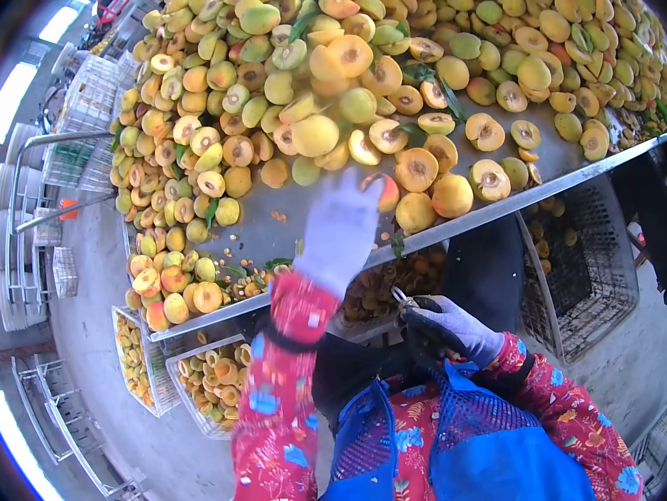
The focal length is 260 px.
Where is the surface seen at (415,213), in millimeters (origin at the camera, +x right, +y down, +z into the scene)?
(121, -55, 363)

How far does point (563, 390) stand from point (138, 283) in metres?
0.817

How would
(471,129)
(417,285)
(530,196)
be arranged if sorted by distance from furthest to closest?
(417,285) > (471,129) > (530,196)

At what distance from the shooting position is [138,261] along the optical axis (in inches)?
18.86

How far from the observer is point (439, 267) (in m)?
0.575

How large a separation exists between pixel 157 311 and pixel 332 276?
0.478 meters

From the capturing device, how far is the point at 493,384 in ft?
0.913

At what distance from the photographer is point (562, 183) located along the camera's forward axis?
269 millimetres

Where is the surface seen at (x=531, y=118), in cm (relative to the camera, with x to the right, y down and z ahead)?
(36.9, -25.4, 32.7)

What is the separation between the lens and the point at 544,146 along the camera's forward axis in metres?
0.319

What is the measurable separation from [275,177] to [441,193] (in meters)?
0.295

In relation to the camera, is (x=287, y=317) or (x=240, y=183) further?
(x=240, y=183)

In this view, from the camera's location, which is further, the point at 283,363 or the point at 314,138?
the point at 314,138

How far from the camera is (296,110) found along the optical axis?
0.343 metres

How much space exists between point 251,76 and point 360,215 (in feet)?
1.185

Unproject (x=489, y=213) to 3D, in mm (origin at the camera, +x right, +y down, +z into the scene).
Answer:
(223, -54, 314)

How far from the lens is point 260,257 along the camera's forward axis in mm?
476

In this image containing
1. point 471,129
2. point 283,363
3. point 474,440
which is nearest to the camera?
point 474,440

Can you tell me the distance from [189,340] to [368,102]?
1214 millimetres

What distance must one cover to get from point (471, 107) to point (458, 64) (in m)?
0.086

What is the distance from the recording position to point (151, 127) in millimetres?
407

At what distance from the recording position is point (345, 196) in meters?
0.283

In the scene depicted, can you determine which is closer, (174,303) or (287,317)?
(287,317)
